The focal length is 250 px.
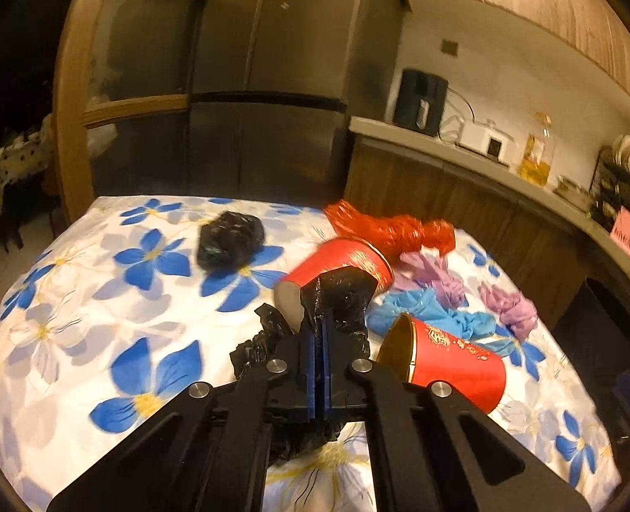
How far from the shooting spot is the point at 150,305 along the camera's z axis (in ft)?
0.615

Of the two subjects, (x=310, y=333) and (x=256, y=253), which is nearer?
(x=310, y=333)

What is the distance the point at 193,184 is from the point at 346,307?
1170 mm

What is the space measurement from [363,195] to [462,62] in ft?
3.178

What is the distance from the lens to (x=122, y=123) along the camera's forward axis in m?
0.706

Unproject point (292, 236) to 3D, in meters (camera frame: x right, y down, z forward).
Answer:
(-0.028, -0.025, 0.325)

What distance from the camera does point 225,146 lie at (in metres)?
0.892

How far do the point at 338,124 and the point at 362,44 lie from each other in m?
0.317

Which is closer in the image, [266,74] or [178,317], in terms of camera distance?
[178,317]

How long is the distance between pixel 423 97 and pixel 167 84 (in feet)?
3.842

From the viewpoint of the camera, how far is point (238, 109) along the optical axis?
2.606ft

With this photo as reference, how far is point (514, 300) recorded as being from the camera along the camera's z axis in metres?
0.258

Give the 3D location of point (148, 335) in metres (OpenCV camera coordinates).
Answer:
(-0.132, 0.063, 0.163)

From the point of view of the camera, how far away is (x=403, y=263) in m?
0.308

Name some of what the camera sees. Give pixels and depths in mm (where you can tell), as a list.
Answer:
- flowered tablecloth [94, 314]
- crumpled black plastic bag [341, 297]: 122 mm

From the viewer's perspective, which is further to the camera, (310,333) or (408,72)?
(408,72)

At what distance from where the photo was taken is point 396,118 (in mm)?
992

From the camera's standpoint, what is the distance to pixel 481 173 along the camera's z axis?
0.656 metres
